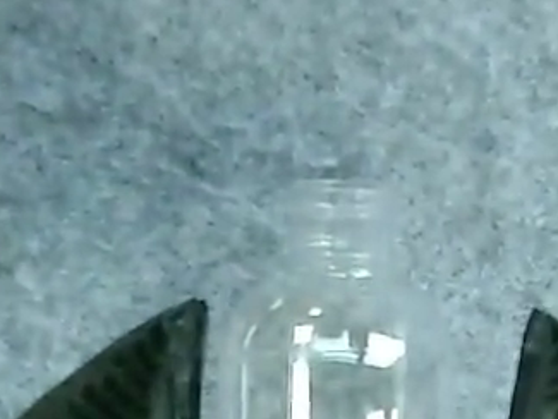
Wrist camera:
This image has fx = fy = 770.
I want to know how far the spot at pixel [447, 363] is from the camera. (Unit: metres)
0.158 m
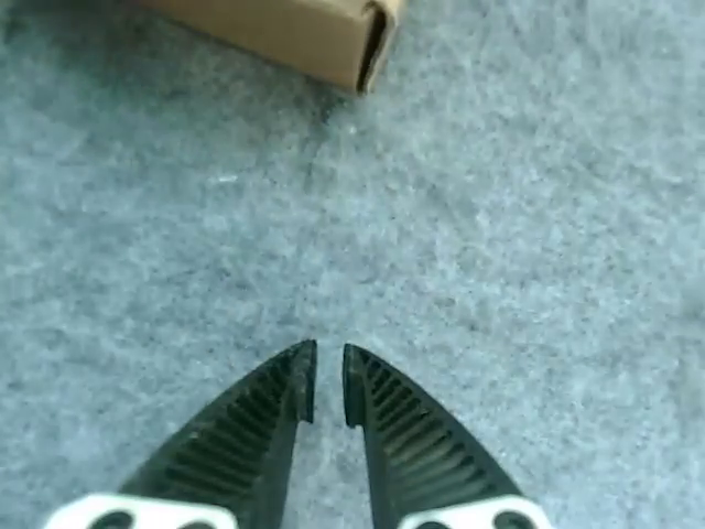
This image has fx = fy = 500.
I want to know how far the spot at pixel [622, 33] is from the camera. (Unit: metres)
0.145 m
